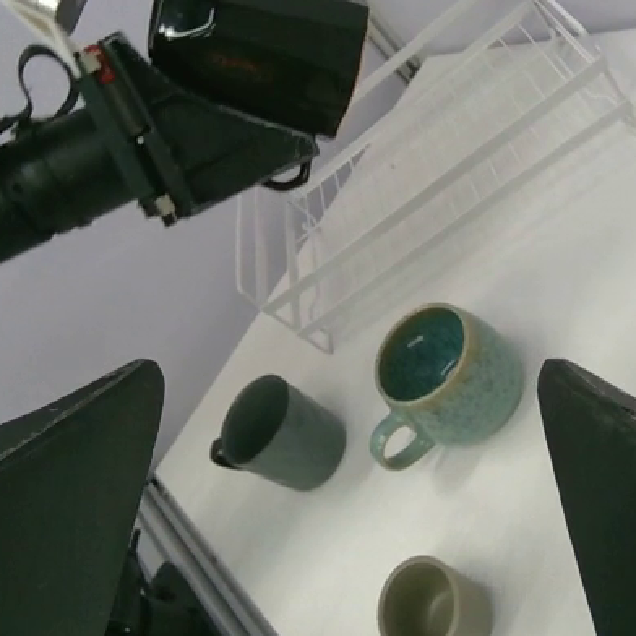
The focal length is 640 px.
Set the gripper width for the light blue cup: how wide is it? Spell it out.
one hundred eleven millimetres
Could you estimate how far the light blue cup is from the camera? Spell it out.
four hundred seventy-six millimetres
